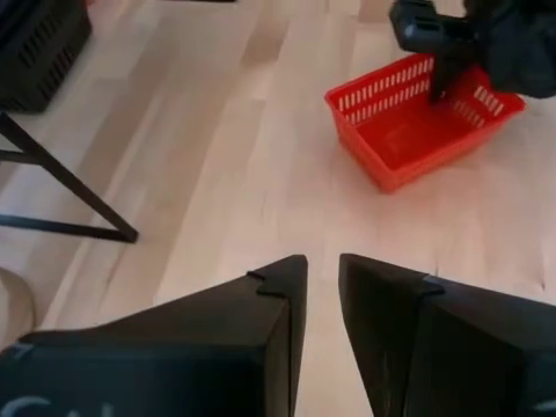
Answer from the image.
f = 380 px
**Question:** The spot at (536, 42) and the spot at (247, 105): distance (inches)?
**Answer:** 11.4 inches

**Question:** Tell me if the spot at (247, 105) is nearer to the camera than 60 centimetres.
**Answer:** yes

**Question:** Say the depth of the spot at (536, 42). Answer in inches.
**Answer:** 11.8 inches

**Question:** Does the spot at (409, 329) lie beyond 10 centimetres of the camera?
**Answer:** no

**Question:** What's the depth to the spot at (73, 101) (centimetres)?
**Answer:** 48.2 centimetres

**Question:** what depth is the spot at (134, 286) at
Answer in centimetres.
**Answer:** 33.6 centimetres

